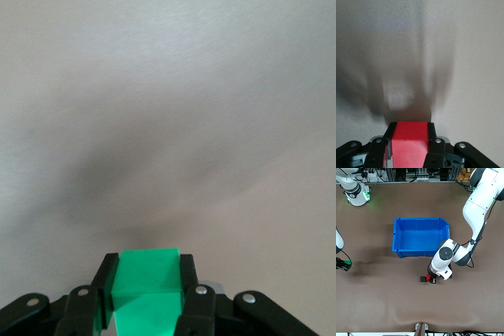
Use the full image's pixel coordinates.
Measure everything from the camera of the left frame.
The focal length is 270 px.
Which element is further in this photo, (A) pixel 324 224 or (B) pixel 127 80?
(A) pixel 324 224

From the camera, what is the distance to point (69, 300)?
110 millimetres

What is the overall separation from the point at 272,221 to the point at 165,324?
6.22 inches

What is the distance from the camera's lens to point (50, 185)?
0.22 m

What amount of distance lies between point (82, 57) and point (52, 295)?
21.8 centimetres

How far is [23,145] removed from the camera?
0.689 ft

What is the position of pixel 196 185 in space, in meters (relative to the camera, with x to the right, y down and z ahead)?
(0.024, 0.015, 0.234)

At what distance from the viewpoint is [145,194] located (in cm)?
23.3

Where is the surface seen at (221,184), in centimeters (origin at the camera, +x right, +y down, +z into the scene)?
(4.6, 1.4, 23.6)

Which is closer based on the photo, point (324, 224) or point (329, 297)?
point (324, 224)

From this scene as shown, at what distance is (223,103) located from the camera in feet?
0.70

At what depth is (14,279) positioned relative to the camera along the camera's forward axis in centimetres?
24.8

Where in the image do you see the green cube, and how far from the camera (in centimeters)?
[145, 287], 13.0 centimeters

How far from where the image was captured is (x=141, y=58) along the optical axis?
198 mm

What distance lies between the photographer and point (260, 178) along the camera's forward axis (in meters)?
0.24

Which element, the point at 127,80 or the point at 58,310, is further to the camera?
the point at 127,80

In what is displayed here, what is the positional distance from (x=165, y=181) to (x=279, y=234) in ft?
0.41
